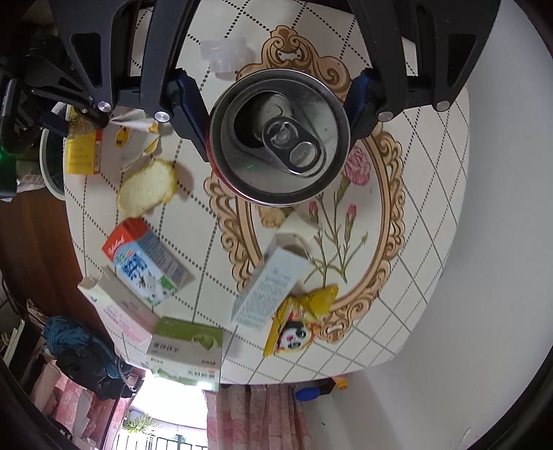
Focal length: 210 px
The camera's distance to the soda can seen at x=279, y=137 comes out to eight centimetres.
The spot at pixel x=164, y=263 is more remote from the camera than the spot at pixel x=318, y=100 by eleven centimetres.
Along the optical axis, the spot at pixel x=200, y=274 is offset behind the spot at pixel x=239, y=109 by thirteen centimetres.
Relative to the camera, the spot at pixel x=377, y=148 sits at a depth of twenty centimetres.
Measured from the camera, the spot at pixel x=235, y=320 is twenty centimetres away.
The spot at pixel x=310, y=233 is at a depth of twenty-one centimetres.
